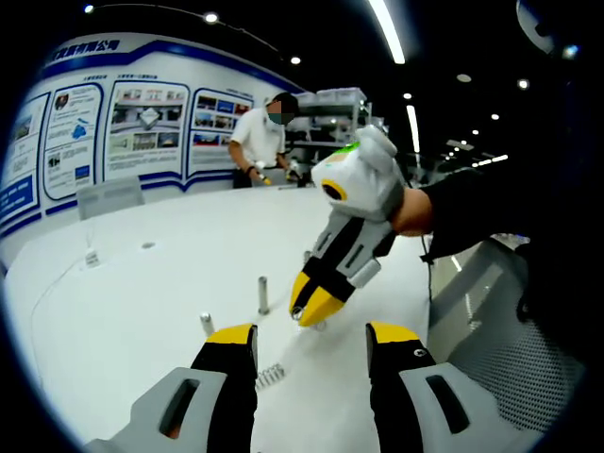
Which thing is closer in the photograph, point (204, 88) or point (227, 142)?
point (204, 88)

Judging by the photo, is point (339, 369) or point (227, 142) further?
point (227, 142)

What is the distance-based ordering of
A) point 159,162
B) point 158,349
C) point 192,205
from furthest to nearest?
point 159,162, point 192,205, point 158,349

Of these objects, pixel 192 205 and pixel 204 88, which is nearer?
pixel 192 205

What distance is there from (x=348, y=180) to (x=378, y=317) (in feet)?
0.721

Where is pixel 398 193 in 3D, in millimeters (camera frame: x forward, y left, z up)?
(177, -88, 37)

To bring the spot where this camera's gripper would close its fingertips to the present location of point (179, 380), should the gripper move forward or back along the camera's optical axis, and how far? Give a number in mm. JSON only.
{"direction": "back", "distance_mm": 70}

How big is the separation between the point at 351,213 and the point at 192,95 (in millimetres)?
2554

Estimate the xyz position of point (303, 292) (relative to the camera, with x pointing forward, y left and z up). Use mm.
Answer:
(204, 4, -63)

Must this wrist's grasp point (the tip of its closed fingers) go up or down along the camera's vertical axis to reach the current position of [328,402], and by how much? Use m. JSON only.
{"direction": "down", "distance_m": 0.110}

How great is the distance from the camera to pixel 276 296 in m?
0.306

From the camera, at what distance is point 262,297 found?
252mm

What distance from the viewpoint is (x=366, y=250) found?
176 mm

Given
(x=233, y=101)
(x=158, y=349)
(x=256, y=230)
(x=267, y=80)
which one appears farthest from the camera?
(x=267, y=80)

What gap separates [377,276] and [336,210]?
22.4 cm

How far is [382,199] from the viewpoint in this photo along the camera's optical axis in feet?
0.534

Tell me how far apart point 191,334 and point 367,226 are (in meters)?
0.248

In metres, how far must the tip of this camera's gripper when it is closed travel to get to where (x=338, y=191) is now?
0.113

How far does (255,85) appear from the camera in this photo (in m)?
2.333

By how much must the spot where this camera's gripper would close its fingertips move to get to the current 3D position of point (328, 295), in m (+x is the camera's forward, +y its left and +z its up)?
(0.059, -0.016, 0.000)

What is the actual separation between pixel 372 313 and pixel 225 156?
272.2 centimetres

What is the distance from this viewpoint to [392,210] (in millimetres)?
179

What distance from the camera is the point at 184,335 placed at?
0.640 ft

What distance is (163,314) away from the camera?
216 millimetres

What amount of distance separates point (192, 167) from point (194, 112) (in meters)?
0.689

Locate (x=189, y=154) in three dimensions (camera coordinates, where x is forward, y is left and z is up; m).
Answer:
(1.961, 1.408, 0.926)

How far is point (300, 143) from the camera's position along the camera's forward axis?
246.5 centimetres
